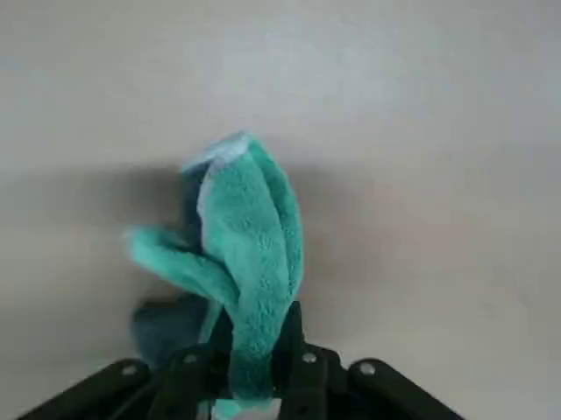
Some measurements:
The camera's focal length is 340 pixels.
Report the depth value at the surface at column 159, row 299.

193 mm

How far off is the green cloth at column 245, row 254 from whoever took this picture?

123 mm

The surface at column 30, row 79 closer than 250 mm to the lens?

yep

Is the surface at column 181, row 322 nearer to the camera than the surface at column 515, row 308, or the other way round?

the surface at column 181, row 322

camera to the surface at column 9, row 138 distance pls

167 mm

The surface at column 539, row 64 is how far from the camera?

182 mm

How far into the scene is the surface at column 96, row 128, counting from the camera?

169 mm

